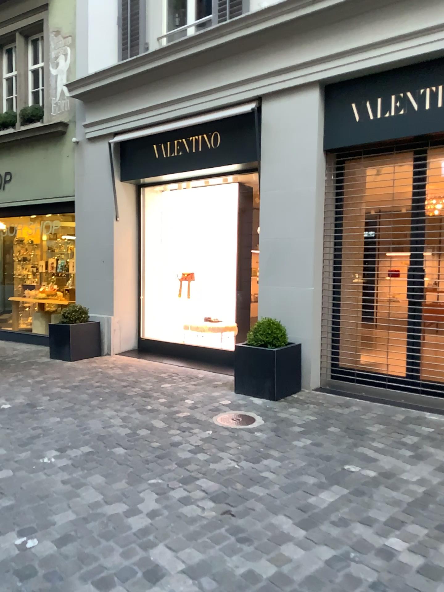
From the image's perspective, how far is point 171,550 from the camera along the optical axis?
2250 millimetres

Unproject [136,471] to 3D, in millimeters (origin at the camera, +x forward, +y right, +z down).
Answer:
(3080, -532, 1147)

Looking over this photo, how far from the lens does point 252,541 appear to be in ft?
7.63

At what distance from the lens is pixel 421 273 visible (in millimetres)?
4520

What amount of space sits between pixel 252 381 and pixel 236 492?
82.8 inches

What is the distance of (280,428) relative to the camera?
3895mm

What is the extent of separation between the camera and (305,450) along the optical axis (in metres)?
3.41

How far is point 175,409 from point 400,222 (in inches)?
108

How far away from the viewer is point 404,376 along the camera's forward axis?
4.73 meters

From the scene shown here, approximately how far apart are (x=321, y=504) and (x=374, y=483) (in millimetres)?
440

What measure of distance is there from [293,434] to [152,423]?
1.15 meters

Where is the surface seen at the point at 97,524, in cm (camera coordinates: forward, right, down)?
(246, -62, 119)

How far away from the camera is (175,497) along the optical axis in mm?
2742

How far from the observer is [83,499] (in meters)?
2.73

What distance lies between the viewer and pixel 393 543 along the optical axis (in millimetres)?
2295

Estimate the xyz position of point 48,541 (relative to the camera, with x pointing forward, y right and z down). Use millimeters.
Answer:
(2332, -822, 1199)
